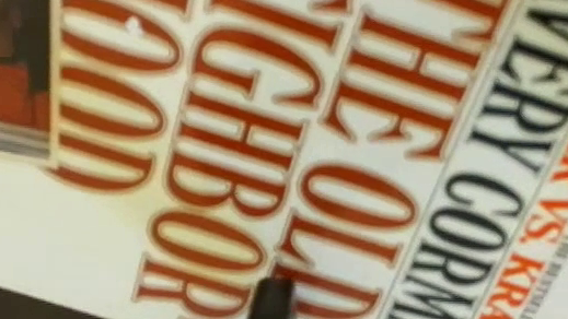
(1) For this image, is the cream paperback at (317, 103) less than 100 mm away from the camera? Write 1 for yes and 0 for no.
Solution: 0
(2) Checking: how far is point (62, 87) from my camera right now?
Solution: 165 mm or so.
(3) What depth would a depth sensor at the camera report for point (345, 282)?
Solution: It's about 179 mm away.
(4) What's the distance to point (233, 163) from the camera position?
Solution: Close to 168 mm.
